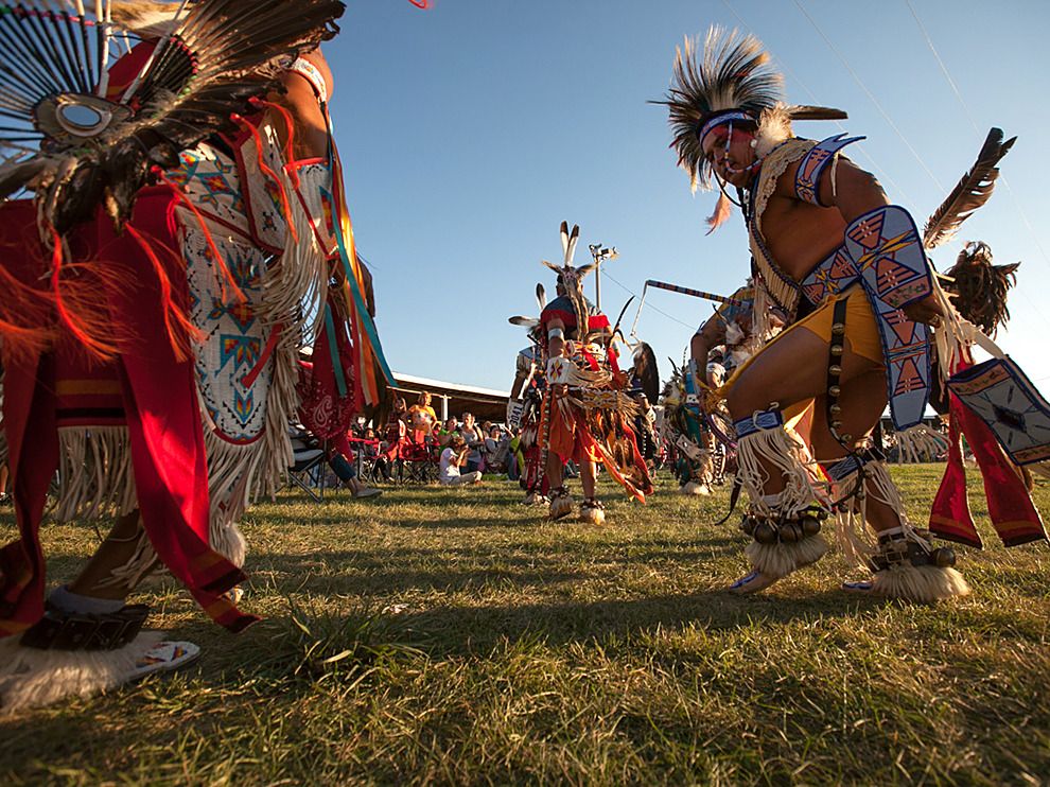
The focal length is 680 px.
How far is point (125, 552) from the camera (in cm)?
129.9
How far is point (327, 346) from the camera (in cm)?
164.7
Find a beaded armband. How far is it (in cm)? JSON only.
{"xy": [818, 167], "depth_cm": 177.1}
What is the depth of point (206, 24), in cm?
128.8
